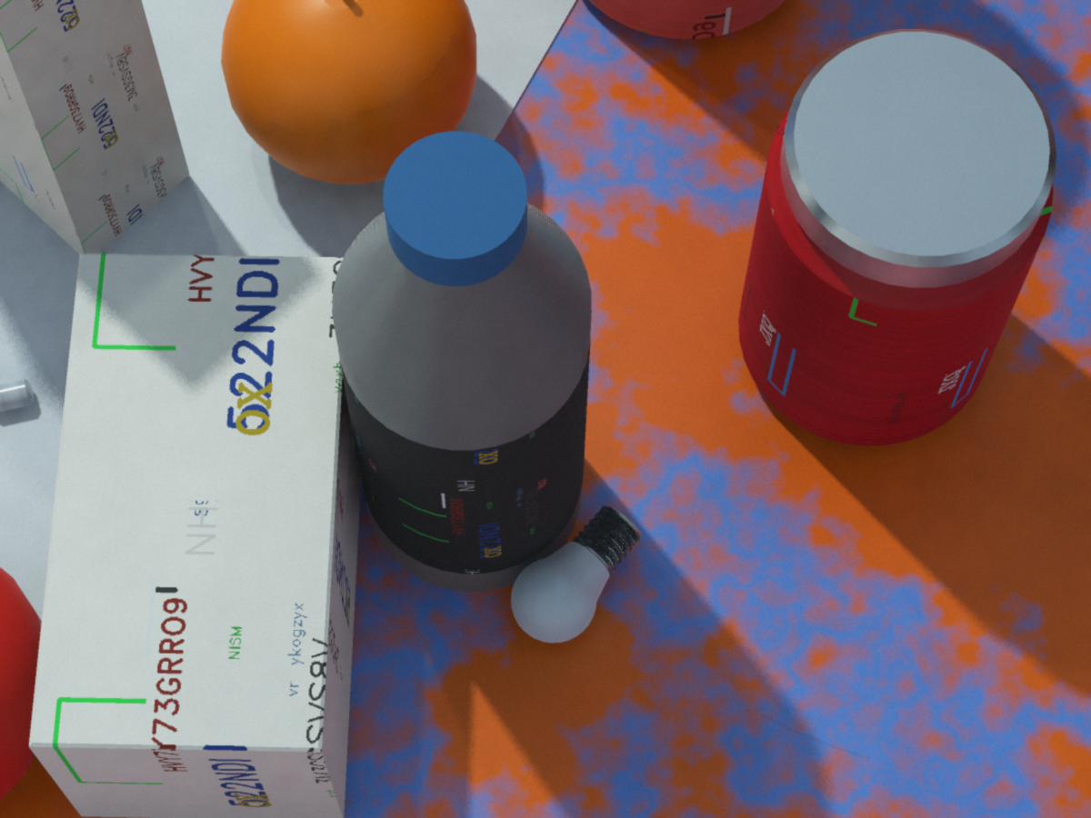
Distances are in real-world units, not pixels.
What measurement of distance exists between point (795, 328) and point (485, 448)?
0.103 meters

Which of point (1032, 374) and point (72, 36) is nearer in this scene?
point (72, 36)

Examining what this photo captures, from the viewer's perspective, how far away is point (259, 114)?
65.2cm

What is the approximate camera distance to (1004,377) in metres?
0.672

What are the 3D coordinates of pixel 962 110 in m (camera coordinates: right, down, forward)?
(0.100, -0.072, 0.576)

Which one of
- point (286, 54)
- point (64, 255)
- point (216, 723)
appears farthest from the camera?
point (64, 255)

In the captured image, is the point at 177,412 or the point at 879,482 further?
the point at 879,482

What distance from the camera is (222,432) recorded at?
23.08 inches

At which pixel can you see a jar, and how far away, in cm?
[894, 234], 56.3 cm

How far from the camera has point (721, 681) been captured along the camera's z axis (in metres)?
0.638

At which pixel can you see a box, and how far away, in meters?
(201, 543), 0.575 meters

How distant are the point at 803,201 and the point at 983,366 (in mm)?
99

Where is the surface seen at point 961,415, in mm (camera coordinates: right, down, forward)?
(115, 2, 667)

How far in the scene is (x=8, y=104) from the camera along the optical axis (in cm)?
61.5

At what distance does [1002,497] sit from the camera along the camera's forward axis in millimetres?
658

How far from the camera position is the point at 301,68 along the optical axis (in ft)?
2.098

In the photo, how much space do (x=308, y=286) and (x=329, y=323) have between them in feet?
0.038

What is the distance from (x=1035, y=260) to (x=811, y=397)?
0.302ft

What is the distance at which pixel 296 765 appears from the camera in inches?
22.38
